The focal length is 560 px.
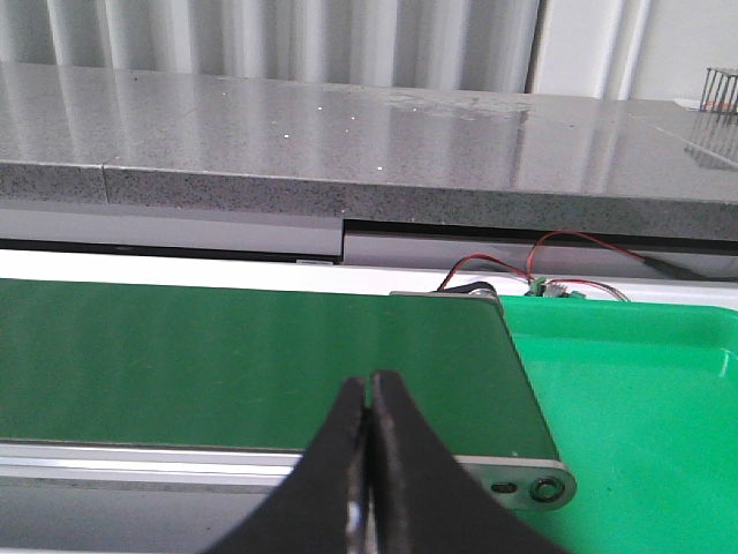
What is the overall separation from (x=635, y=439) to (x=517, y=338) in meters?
0.12

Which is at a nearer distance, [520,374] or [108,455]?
[108,455]

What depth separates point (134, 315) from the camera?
352 millimetres

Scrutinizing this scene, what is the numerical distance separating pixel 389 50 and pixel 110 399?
87.7 cm

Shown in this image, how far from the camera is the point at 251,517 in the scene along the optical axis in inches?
2.69

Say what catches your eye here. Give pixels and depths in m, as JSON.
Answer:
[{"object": "green tray", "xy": [647, 403], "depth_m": 0.398}]

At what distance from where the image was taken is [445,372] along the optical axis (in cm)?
31.5

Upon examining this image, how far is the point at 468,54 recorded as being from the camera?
1035 millimetres

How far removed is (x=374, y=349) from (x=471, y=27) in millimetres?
851

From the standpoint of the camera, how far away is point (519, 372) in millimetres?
317

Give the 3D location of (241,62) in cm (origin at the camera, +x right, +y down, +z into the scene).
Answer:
(-24.0, -36.6, 103.0)

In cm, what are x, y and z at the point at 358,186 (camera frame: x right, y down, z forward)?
(-1.4, -7.3, 52.7)

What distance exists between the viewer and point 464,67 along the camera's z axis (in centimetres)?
104.0

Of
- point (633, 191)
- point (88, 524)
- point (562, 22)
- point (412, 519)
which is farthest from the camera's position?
point (562, 22)

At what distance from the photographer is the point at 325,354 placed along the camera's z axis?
326 mm

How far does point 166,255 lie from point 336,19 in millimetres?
634

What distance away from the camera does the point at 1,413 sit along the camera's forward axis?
0.27 meters

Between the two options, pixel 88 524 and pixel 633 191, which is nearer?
pixel 88 524
